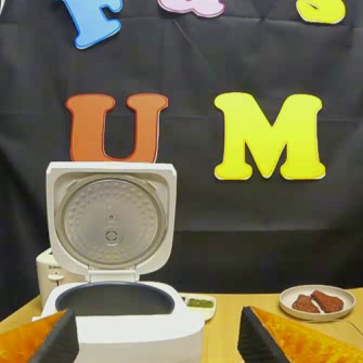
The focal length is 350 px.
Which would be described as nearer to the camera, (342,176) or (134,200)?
(134,200)

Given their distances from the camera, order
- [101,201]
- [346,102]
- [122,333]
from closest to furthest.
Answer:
[122,333] → [101,201] → [346,102]

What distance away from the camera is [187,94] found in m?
0.96

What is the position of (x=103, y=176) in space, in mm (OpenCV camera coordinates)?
(-127, -9, 552)

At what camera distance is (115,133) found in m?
0.97

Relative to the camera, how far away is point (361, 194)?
3.011ft

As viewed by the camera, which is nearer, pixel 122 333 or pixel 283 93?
pixel 122 333

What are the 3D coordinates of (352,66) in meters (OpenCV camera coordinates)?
(0.528, -0.389, 0.911)

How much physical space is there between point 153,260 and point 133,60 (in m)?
0.68

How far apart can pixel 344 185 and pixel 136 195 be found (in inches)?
25.66

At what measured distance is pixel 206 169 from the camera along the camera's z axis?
37.57 inches

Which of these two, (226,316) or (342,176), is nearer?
(226,316)

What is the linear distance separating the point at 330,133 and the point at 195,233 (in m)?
0.51

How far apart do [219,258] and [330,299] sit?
0.34m

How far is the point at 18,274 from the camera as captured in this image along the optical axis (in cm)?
97.3

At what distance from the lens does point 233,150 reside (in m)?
0.95

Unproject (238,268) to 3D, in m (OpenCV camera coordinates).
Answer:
(0.163, 0.281, 0.946)

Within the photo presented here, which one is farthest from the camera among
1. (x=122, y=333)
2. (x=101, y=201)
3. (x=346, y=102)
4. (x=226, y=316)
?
(x=346, y=102)

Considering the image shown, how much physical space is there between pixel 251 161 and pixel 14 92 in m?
0.75

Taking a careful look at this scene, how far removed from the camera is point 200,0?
953 mm

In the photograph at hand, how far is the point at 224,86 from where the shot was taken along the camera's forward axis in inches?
37.69

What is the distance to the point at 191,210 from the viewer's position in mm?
949

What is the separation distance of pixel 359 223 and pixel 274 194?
28.2 centimetres
